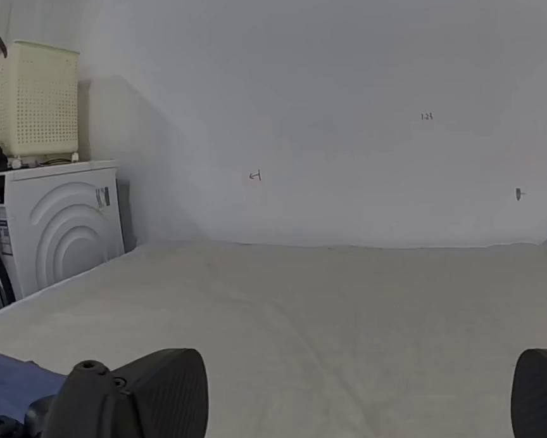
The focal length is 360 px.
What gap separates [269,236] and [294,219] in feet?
0.401

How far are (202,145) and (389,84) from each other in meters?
0.770

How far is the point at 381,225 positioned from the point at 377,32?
708mm

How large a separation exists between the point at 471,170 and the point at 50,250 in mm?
1488

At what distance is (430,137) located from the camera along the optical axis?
3.767 ft

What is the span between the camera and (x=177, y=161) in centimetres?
149.4

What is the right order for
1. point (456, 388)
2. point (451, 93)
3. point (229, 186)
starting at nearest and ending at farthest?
1. point (456, 388)
2. point (451, 93)
3. point (229, 186)

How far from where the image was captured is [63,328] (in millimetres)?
701

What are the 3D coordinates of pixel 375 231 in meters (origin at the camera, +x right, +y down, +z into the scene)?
(0.366, 0.046, 1.271)

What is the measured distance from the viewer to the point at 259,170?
1.378 metres

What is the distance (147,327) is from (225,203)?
2.601 feet

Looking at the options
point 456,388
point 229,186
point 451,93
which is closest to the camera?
point 456,388

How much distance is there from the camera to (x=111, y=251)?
4.670ft

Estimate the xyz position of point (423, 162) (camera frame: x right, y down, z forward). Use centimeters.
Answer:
(52.2, -19.5, 117.1)

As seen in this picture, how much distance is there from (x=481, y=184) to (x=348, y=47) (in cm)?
69.4

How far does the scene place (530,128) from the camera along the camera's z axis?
1.020 m

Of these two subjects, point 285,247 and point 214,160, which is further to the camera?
point 214,160

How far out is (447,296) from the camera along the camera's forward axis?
737 mm

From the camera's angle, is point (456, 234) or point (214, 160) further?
point (214, 160)

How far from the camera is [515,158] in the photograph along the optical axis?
1059mm

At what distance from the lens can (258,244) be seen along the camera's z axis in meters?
1.300

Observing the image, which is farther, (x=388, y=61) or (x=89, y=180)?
(x=89, y=180)

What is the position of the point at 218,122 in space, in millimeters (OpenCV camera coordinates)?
(-229, -378, 1402)
